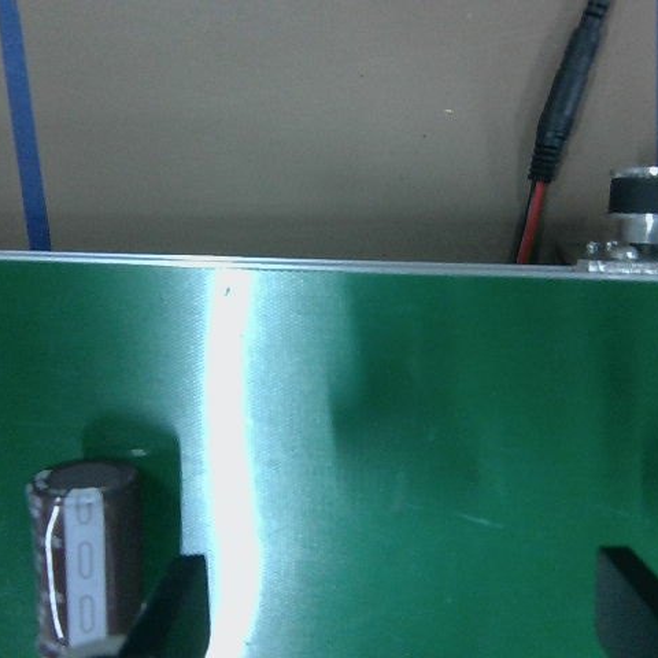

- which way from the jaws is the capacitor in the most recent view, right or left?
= left
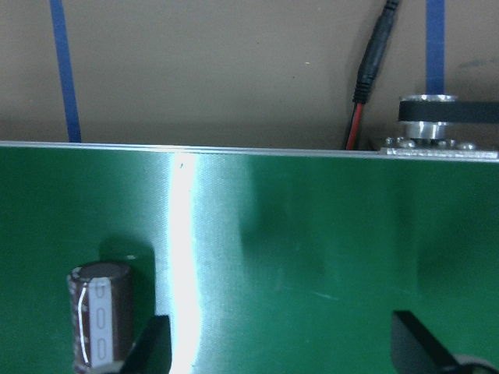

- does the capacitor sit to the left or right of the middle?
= left
